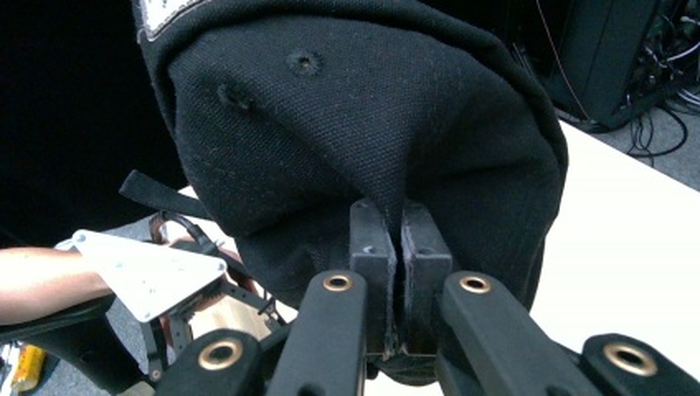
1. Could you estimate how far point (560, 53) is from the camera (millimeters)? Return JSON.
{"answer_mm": 1411}
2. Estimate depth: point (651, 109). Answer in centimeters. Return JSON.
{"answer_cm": 146.3}
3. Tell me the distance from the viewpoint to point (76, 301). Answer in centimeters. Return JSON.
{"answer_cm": 41.7}
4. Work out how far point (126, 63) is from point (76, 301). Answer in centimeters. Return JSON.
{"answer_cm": 84.6}
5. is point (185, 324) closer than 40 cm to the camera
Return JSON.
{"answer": true}
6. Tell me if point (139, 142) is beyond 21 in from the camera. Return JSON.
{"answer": true}
